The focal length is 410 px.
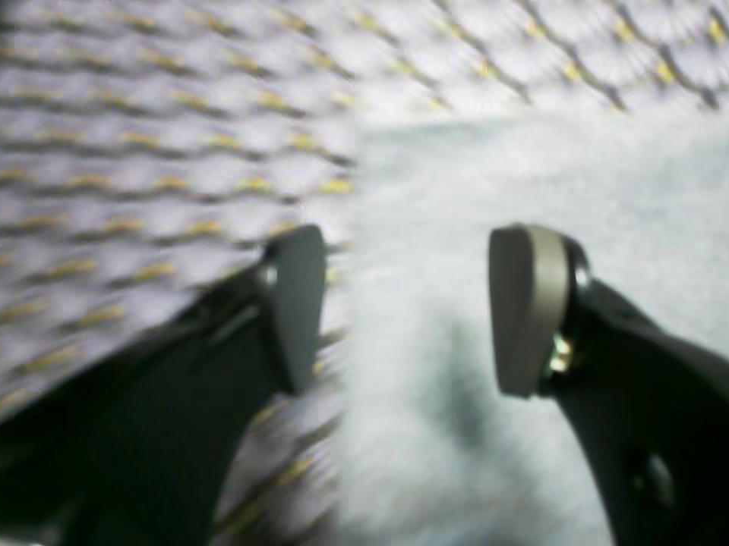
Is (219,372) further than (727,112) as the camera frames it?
No

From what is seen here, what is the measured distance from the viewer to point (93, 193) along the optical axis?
20.6cm

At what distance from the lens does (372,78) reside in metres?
0.19

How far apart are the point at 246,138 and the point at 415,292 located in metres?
0.10

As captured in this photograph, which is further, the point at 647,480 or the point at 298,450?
the point at 298,450

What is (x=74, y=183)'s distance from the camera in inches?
8.19

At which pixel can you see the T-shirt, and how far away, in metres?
(600,227), 0.161 metres

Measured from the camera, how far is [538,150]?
0.17 m

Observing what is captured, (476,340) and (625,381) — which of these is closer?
(625,381)

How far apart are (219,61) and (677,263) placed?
22.0 cm

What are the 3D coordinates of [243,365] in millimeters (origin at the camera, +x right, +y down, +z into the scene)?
(-24, 19, 87)

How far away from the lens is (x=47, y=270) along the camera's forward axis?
205 millimetres

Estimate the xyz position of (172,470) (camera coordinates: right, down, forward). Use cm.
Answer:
(-3.0, 3.1, 6.8)

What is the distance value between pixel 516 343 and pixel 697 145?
14.2 centimetres

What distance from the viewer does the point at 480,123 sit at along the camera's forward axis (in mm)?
175

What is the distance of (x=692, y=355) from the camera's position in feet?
0.19

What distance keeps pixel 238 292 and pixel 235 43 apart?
6.37 inches

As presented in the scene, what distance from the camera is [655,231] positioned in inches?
6.14
